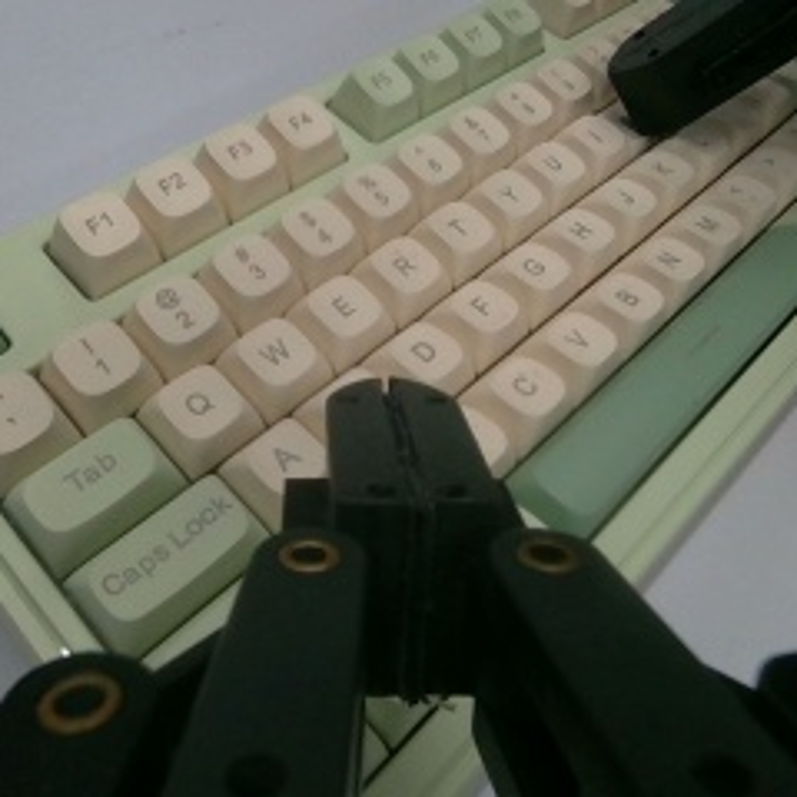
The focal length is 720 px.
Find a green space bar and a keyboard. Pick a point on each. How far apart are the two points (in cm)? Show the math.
Green space bar: at (579, 473), depth ≈ 13.6 cm
Keyboard: at (430, 227), depth ≈ 16.7 cm
Gap across the image ≈ 5.9 cm
Depth gap = 16.7 − 13.6 = 3.1 cm
Total distance = √(gap across the image² + depth gap²) = √(5.9² + 3.1²) = 6.7 cm
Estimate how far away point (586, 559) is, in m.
0.069
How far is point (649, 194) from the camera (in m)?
0.181
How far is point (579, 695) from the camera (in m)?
0.051
